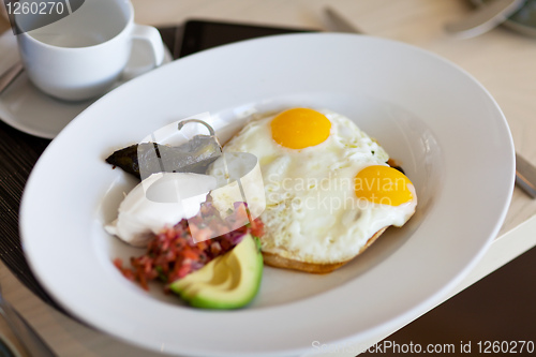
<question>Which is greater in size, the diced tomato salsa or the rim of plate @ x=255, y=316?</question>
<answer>The rim of plate.</answer>
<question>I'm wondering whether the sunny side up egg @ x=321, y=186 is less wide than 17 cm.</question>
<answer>Yep.</answer>
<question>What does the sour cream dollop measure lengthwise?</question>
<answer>7.1 cm.</answer>
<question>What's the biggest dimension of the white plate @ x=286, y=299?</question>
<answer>30.7 cm.</answer>
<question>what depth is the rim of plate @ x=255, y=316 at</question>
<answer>42.7 cm.</answer>
